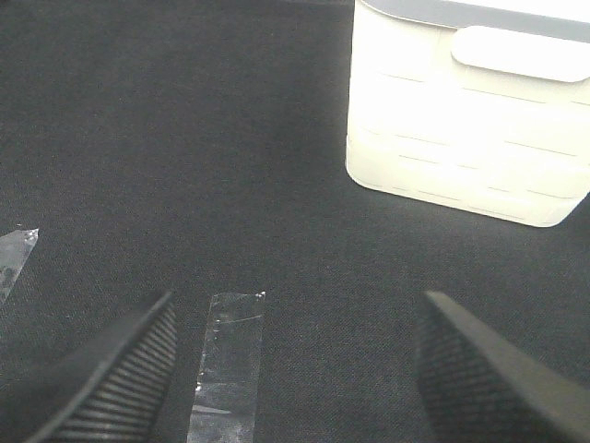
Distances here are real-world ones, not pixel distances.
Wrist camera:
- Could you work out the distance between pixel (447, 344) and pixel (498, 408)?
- 2.1 cm
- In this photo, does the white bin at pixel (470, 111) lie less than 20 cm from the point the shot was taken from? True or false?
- false
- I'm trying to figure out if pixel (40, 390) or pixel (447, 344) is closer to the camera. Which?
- pixel (40, 390)
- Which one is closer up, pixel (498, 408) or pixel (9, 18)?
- pixel (498, 408)
